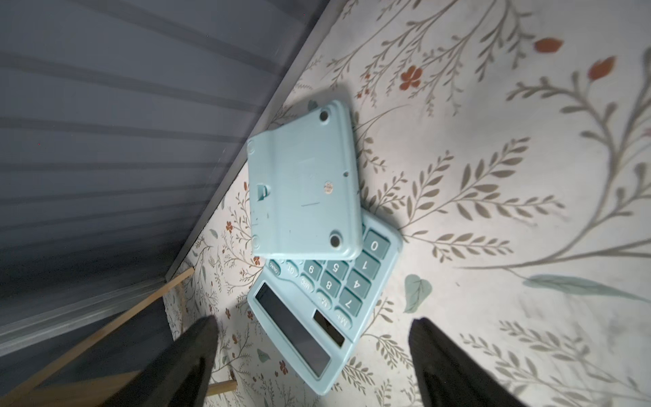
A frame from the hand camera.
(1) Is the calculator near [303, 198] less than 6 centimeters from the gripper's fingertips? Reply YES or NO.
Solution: NO
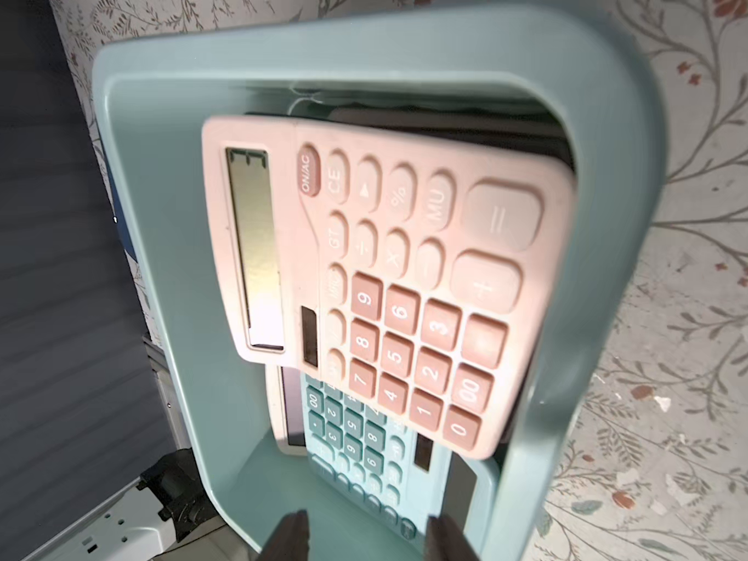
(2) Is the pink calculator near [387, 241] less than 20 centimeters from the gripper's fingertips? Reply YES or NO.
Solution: YES
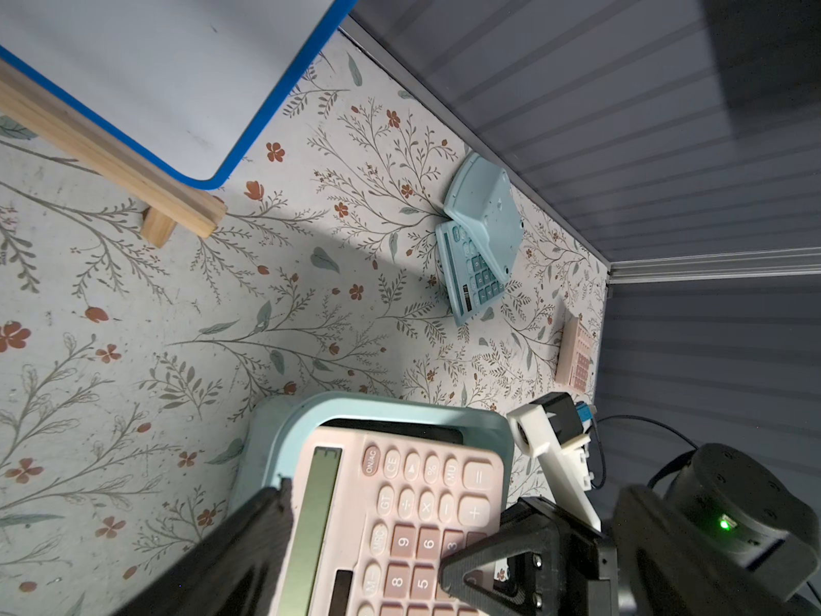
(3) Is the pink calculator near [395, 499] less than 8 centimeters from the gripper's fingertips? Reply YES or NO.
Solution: NO
